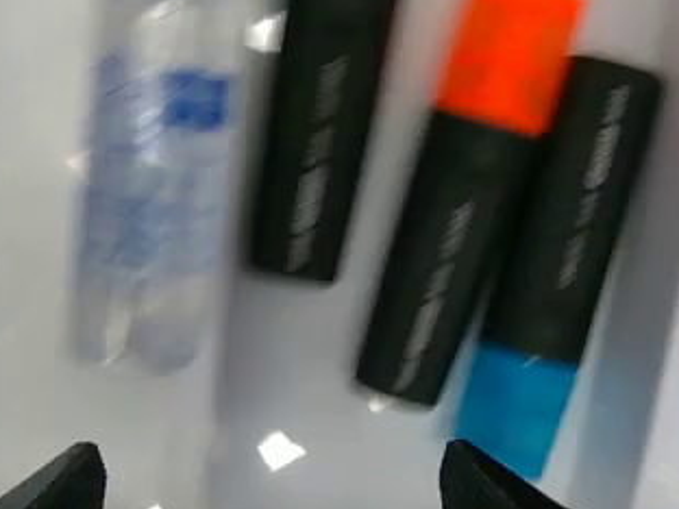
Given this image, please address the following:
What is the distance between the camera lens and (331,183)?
0.20 metres

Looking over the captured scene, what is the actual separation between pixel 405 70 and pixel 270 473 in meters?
0.11

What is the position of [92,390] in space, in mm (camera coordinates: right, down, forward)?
(-65, 36, 219)

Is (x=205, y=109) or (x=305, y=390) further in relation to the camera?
(x=305, y=390)

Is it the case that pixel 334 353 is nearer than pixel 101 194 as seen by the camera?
No

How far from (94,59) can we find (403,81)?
75 mm

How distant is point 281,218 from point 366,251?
2.7 centimetres

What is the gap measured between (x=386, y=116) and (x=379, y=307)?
4.7 centimetres

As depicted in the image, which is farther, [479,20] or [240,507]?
[240,507]

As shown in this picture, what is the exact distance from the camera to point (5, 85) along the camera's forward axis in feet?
0.67

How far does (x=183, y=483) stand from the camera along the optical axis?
0.740 feet

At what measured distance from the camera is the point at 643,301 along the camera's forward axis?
0.21 metres

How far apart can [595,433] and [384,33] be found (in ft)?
0.38

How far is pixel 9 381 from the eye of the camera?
217 mm

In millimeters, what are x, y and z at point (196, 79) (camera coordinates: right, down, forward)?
(-31, -38, 189)

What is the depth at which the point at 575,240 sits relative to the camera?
211 mm

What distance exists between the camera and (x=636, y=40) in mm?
219

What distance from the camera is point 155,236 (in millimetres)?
193

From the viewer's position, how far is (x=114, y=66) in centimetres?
18.7

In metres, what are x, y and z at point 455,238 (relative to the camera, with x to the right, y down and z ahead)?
(0.027, -0.004, 0.207)
